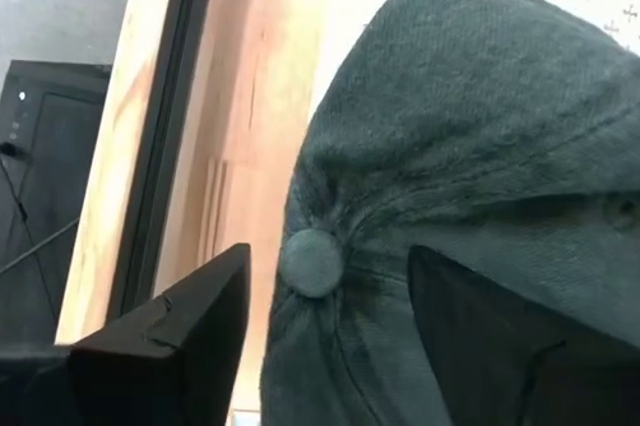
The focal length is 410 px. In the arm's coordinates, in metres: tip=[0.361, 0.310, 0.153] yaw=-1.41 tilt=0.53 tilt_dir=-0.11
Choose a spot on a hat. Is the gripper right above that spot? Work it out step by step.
Hat: pixel (502, 149)
Where the gripper would land: (335, 271)
Gap right in the image ≈ 0.038 m
Gap up in the image ≈ 0.030 m
Image right, in the arm's axes = (cos(yaw), sin(yaw)) = (cos(-1.41), sin(-1.41)) = (0.160, -0.987)
Image up, in the arm's axes = (-sin(yaw), cos(yaw)) = (0.987, 0.160)
Move = gap right × image right + gap up × image up = 0.038 × (0.160, -0.987) + 0.030 × (0.987, 0.160) = (0.036, -0.033) m
New position = tip + move = (0.361, 0.310) + (0.036, -0.033) = (0.397, 0.277) m
Length of the move = √(0.036² + (-0.033)²) = 0.049 m
Lined up (within 0.02 m)? 0.049 ≥ 0.02, so no
